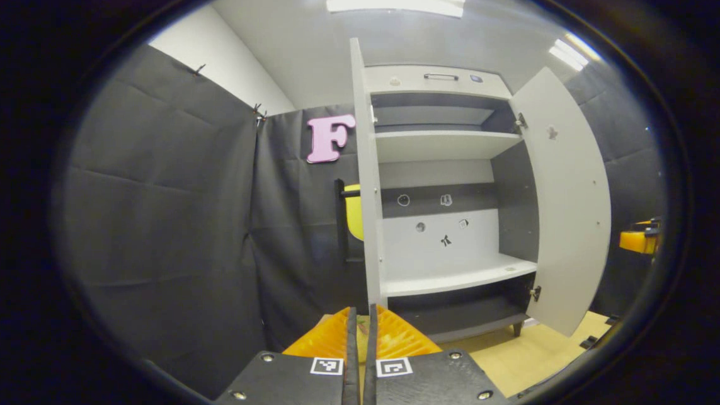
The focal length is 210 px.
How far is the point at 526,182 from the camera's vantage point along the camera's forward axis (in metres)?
0.419

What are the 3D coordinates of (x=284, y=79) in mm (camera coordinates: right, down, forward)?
(-824, -1529, 1705)

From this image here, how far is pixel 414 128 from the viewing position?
2.129ft

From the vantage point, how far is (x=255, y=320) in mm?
844

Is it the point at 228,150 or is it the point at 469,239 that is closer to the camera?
the point at 469,239

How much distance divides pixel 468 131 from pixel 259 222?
1.015m

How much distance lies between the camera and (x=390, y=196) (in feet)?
2.140

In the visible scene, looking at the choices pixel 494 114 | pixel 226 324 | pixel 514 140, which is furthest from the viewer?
pixel 226 324

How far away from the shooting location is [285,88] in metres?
1.861

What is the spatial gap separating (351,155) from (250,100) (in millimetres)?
1174

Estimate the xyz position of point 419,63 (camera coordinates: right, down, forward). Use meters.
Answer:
(0.179, -0.480, 0.454)

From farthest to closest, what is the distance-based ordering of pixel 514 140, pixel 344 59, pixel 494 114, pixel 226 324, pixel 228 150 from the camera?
pixel 344 59 > pixel 228 150 > pixel 226 324 > pixel 494 114 > pixel 514 140

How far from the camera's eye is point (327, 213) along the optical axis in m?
0.966

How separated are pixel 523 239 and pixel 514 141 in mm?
323

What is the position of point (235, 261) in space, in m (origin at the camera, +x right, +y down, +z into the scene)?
(-0.638, 0.335, 0.852)

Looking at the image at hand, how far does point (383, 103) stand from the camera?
19.90 inches

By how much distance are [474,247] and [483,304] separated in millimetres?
245

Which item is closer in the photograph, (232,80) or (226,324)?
(226,324)

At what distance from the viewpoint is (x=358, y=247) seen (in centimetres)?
86.5

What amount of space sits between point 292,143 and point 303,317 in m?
1.090

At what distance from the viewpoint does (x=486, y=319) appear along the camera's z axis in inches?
17.01

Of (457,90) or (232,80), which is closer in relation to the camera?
(457,90)

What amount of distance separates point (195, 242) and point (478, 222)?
44.08 inches
